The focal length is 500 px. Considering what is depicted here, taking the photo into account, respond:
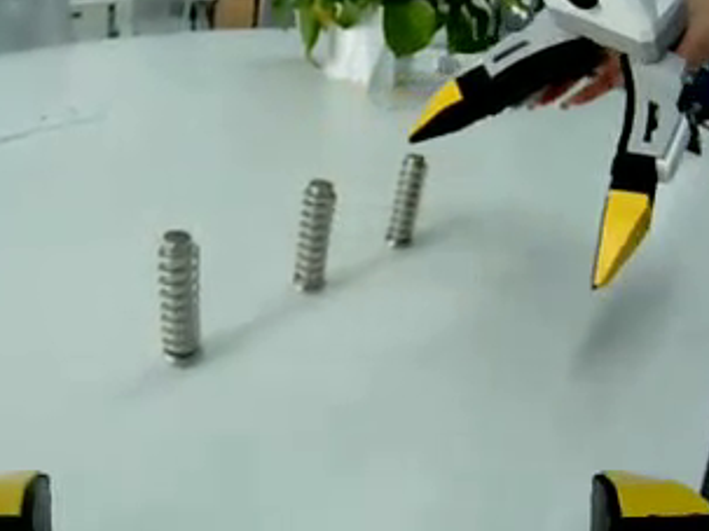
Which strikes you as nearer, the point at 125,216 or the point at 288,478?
the point at 288,478

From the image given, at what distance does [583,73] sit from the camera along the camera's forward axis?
26.5 cm

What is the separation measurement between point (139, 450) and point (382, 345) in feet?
0.390

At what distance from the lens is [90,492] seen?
0.137 m

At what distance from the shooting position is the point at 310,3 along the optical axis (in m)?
0.688

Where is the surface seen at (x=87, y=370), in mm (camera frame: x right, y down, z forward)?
(-111, 45, 183)

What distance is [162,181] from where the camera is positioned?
343mm

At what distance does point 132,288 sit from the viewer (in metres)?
0.234

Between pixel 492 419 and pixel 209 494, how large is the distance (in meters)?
0.119

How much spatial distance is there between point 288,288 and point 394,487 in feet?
0.404

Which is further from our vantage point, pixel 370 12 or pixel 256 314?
pixel 370 12

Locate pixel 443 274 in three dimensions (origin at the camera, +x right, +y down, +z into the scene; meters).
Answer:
(0.053, 0.005, 0.290)

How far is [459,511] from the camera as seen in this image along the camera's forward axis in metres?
0.158

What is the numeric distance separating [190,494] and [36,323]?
0.119 meters

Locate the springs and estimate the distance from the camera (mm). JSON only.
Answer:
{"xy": [179, 295], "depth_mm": 179}

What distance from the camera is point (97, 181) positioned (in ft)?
1.078

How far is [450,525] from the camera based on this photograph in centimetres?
15.3

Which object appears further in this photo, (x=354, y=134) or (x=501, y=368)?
(x=354, y=134)
